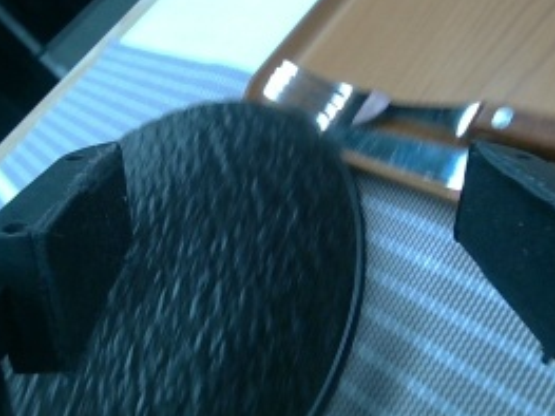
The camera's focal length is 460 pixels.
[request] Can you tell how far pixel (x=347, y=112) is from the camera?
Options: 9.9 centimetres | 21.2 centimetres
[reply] 21.2 centimetres
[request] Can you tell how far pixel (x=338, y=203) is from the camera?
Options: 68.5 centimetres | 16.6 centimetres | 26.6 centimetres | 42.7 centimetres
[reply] 16.6 centimetres
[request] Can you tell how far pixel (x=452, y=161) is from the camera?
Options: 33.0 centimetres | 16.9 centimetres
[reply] 16.9 centimetres
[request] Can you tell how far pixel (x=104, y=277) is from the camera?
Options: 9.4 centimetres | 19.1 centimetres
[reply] 9.4 centimetres
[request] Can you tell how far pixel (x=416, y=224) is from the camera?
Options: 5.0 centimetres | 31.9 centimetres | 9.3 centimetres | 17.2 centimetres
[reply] 17.2 centimetres
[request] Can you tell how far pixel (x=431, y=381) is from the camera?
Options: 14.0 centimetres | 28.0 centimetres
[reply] 14.0 centimetres
